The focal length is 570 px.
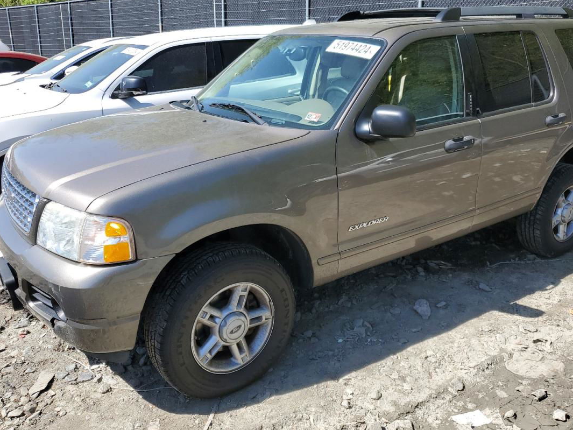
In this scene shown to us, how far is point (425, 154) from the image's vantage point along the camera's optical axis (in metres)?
3.51

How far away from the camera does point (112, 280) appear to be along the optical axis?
8.46 ft

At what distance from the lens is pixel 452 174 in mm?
3686

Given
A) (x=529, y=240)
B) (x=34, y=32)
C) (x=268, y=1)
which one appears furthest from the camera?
(x=34, y=32)

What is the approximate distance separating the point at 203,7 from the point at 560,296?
12.5 metres

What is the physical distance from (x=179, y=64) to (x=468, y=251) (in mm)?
3669

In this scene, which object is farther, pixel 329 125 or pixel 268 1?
pixel 268 1

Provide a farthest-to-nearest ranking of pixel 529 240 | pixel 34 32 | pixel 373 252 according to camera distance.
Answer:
pixel 34 32
pixel 529 240
pixel 373 252

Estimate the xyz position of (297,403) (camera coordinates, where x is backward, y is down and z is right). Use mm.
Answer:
(-3039, 998, 60)

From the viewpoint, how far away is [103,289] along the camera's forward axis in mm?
2572

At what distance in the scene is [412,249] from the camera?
375 centimetres

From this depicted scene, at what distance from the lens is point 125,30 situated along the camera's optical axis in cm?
1719

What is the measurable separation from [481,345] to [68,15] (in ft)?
65.3

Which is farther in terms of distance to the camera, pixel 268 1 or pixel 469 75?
pixel 268 1

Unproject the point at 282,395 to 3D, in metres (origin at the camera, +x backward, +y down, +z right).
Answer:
(-3.12, 0.98, -0.02)

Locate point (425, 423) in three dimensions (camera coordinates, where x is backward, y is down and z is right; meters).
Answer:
(-2.89, 1.05, 0.70)

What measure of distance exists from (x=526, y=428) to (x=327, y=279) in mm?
1288

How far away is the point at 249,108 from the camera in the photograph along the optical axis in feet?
11.8

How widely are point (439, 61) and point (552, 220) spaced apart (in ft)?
5.95

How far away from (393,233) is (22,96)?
451 cm

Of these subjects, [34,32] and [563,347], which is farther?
[34,32]

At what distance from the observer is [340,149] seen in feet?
10.4

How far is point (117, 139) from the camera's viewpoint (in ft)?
10.8
